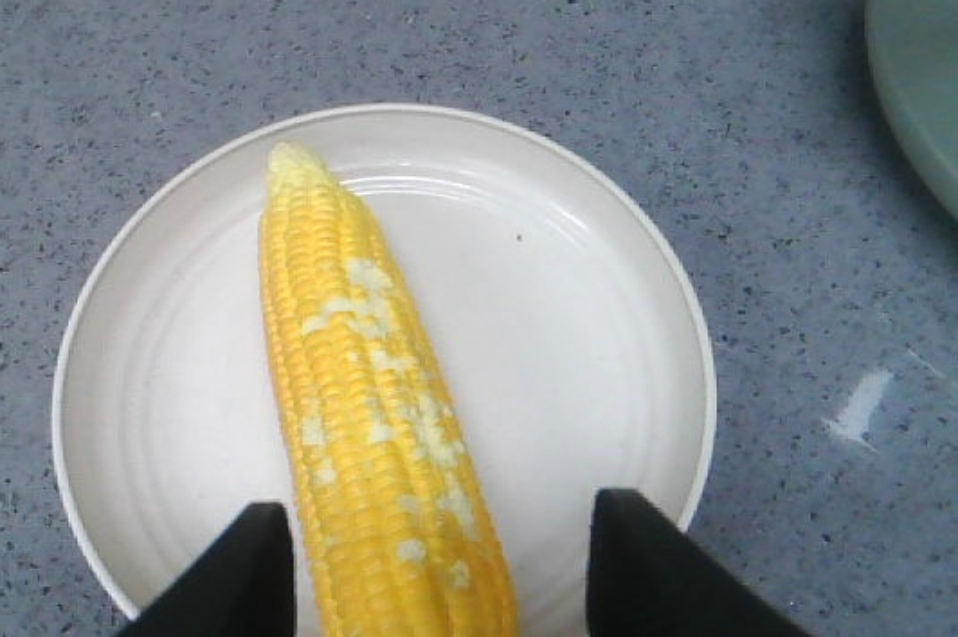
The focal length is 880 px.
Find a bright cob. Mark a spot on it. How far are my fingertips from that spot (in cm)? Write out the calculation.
Where the fingertips would meet: pixel (439, 552), depth ≈ 12.0 cm
Bright cob: pixel (409, 567), depth ≈ 20.4 cm
Forward = object depth - fingertip depth = 20.4 - 12.0 = 8.4 cm
Right of the fingertips ≈ -0.7 cm
Down from the fingertips ≈ 2.4 cm
Distance = √(forward² + right² + down²) = √(8.4² + (-0.7)² + 2.4²) = 8.8 cm
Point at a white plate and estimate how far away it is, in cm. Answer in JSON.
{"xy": [560, 306], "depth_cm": 28.6}
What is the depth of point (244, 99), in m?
0.337
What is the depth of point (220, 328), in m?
0.282
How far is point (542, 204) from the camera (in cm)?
29.8
